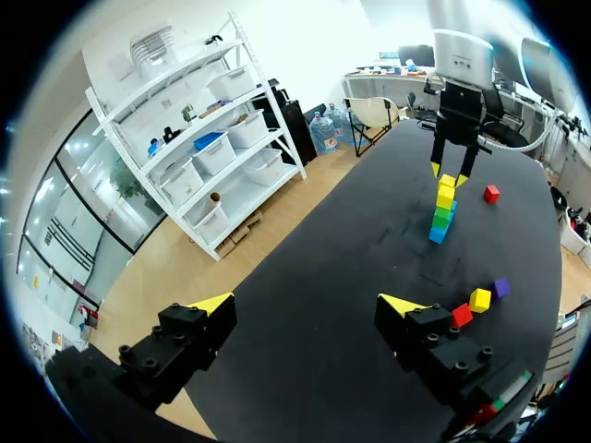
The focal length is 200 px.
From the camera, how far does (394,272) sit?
1.020ft

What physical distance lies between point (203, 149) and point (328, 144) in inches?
52.21

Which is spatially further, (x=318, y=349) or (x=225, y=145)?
(x=225, y=145)

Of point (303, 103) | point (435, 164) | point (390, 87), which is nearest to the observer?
point (435, 164)

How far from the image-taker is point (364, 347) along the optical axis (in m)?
0.246

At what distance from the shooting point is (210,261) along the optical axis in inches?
60.21

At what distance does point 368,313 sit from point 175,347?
0.293 meters

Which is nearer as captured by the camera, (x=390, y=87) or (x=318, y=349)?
(x=318, y=349)

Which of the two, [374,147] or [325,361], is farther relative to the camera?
[374,147]

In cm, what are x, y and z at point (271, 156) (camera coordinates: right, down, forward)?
(-28.6, -61.1, 162.7)

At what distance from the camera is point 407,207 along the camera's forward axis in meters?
0.391

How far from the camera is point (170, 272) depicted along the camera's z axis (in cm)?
160.1

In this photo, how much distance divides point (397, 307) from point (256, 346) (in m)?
0.303

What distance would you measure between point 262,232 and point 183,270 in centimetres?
89.7

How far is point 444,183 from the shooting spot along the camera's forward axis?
286 millimetres

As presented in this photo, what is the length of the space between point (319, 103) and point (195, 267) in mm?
2395

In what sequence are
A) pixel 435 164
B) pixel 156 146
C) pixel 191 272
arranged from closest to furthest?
pixel 435 164 → pixel 156 146 → pixel 191 272

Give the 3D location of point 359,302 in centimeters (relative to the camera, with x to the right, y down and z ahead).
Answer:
(9.3, 12.8, 29.9)

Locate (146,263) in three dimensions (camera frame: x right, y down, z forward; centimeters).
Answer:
(-203.6, 48.8, 186.1)

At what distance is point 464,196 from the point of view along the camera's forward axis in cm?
35.1

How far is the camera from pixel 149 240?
2.216 metres

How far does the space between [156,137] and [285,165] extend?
4.160ft

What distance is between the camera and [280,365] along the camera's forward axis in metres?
0.260
